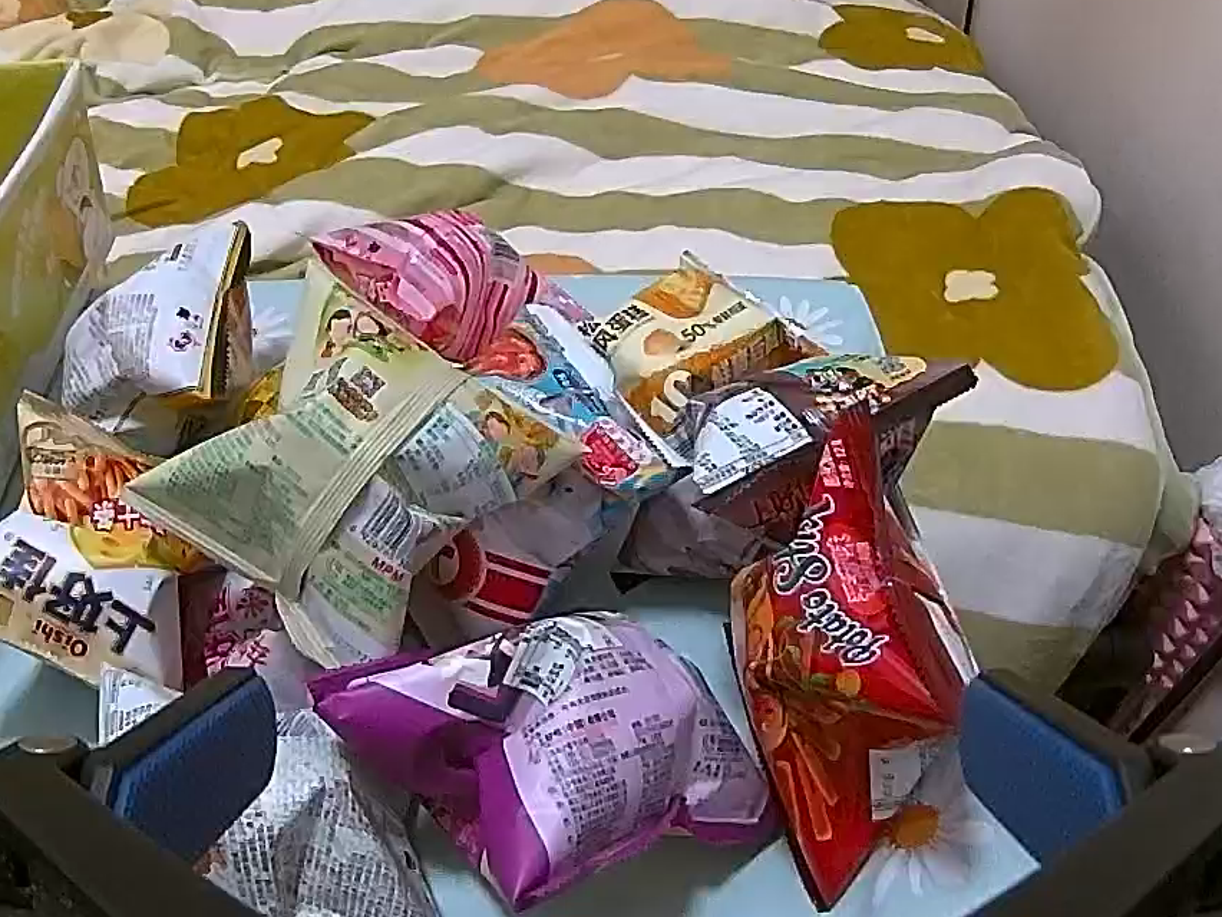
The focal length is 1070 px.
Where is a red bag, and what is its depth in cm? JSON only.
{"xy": [839, 649], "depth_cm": 29.0}
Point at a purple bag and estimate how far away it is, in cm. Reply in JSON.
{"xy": [581, 749], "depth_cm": 28.4}
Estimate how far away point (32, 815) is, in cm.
7.5
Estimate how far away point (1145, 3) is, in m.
1.058
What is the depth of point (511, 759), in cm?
28.7
